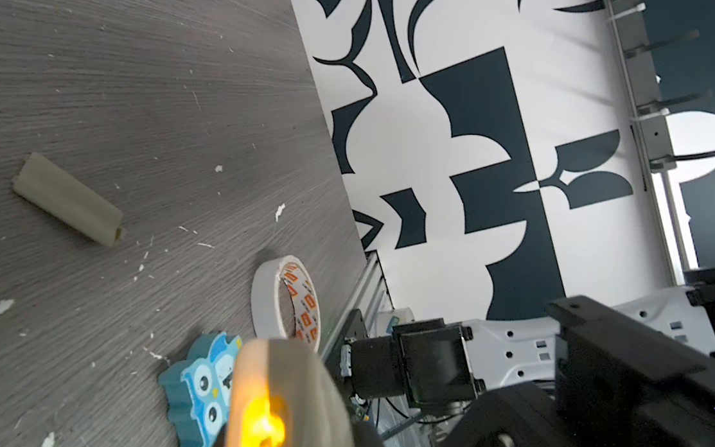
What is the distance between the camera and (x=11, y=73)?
0.619ft

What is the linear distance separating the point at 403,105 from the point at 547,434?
656mm

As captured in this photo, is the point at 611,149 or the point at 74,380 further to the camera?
the point at 611,149

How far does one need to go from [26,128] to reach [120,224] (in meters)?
0.070

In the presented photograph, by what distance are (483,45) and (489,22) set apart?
0.031 m

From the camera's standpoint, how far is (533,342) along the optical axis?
0.447 m

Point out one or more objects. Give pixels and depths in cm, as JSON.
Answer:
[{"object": "loose off-white battery cover", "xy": [67, 198], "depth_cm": 20.4}]

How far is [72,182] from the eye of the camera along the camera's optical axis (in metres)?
0.208

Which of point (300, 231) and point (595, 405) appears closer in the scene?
point (595, 405)

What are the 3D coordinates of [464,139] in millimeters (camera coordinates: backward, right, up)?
(-740, 170, 132)

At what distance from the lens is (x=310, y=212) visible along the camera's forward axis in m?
0.550

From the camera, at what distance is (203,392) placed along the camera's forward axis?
0.835 ft

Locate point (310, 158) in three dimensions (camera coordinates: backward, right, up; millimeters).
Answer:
(-599, -69, 87)

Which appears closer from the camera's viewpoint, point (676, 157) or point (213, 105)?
point (213, 105)

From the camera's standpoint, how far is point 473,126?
0.733 metres

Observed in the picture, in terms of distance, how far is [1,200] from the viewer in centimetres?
17.4

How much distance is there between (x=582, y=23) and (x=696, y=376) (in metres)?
0.682

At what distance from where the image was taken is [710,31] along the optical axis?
651mm
